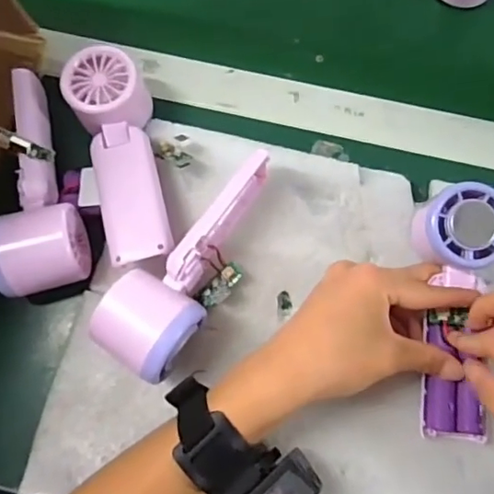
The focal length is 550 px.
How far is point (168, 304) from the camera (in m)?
0.340
